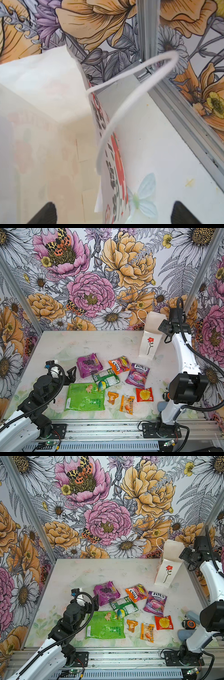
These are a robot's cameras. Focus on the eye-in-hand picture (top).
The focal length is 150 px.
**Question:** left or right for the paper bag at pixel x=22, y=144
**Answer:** Left

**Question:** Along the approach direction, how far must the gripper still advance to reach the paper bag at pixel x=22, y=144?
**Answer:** Approximately 126 mm

